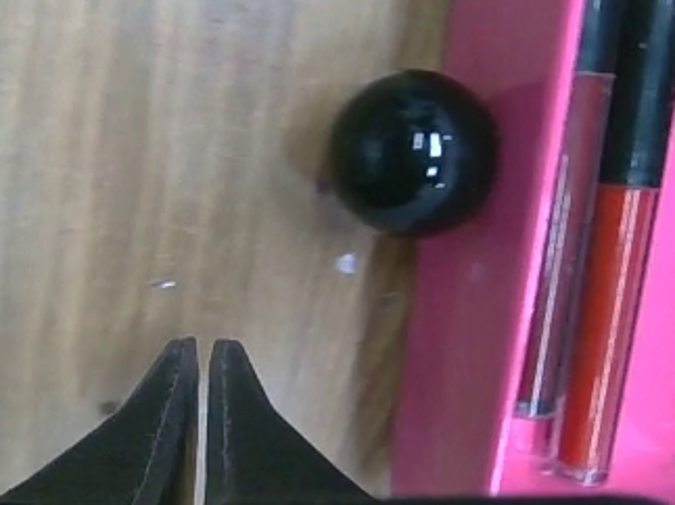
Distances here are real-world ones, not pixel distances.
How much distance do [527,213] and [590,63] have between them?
0.04 m

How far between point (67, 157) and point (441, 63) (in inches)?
3.13

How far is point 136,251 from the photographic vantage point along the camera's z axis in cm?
16.4

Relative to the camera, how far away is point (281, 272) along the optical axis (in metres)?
0.17

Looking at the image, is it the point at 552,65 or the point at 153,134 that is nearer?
the point at 552,65

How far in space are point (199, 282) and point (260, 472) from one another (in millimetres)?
88

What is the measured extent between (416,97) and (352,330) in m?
0.06

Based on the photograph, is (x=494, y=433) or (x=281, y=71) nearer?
(x=494, y=433)

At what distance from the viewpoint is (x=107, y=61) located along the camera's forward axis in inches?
6.06

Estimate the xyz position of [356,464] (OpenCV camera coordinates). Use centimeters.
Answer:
(0.4, 4.9, 19.1)

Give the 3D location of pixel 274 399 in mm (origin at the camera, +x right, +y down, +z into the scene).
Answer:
(-14, 33, 182)

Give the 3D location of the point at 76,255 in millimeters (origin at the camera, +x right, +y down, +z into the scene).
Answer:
(-53, 1, 161)

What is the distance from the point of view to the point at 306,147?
0.558 ft

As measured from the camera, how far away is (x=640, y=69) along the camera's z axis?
0.543ft

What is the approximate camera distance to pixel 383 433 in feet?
0.63

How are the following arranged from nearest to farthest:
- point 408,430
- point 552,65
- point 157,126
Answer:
point 552,65, point 157,126, point 408,430

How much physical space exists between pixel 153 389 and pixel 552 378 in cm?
9.3

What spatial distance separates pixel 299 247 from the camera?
0.17 metres

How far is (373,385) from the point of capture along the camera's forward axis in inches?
7.40

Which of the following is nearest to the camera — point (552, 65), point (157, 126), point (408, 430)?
point (552, 65)

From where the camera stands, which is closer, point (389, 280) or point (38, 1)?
point (38, 1)

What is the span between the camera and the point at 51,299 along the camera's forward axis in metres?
0.16

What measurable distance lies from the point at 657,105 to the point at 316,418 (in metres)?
0.10
